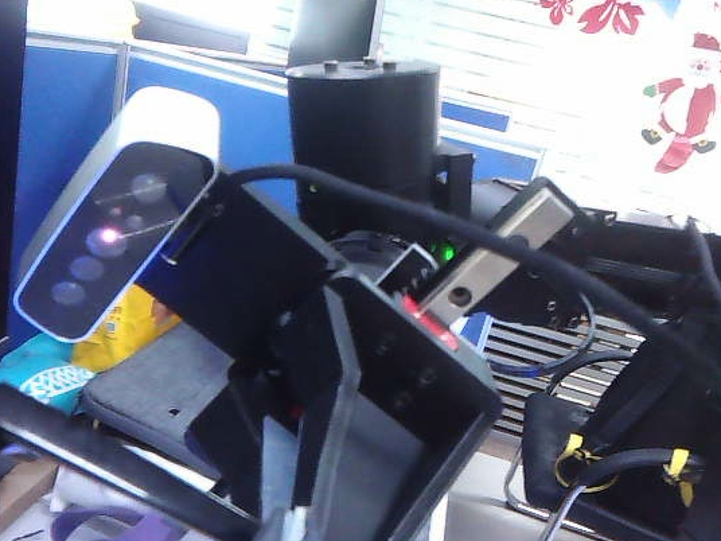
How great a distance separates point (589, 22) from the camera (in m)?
1.928

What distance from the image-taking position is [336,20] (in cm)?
95.3

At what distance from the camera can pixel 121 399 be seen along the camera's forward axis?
2.203 feet

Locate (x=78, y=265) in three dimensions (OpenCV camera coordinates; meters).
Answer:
(-0.074, -0.001, 0.159)

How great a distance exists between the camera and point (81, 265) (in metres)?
0.159

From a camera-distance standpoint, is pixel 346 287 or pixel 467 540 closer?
pixel 346 287

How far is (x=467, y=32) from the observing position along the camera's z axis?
6.576ft

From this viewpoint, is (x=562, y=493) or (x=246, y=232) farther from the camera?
(x=562, y=493)

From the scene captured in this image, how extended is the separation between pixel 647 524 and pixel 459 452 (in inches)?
55.21

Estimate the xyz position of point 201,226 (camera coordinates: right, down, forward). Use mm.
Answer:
(-44, -12, 170)

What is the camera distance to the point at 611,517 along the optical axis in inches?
52.31

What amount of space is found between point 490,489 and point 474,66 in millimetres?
1391

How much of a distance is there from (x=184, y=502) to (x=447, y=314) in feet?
0.295

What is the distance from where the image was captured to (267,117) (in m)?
0.846

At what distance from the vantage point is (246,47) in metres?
1.553

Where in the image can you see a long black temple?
(112,466)

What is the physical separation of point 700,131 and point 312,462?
84.76 inches

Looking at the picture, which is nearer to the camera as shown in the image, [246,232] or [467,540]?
[246,232]
